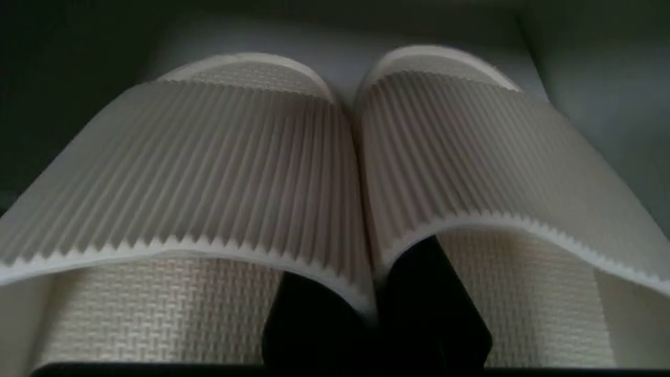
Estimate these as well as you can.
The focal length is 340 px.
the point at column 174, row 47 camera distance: 0.227 m
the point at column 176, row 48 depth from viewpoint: 0.227 m
